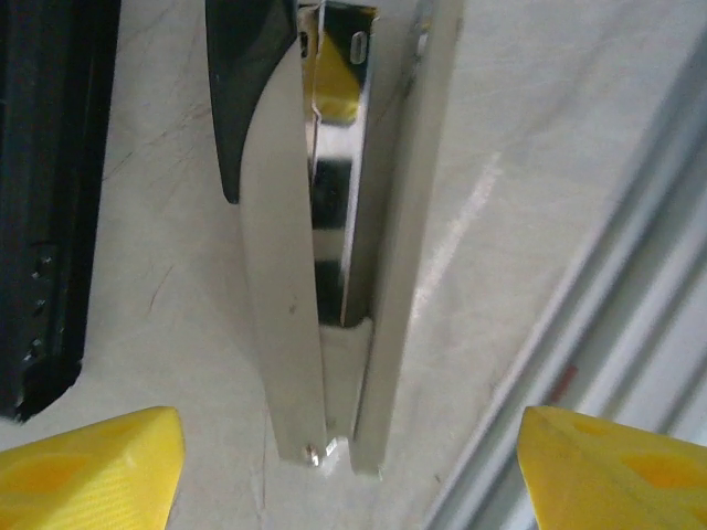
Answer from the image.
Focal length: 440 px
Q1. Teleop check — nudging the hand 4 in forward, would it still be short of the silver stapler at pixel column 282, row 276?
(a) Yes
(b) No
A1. b

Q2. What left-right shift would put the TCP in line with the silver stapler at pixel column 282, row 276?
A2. left: 0.8 in

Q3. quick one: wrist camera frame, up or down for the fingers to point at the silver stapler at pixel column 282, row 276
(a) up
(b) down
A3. a

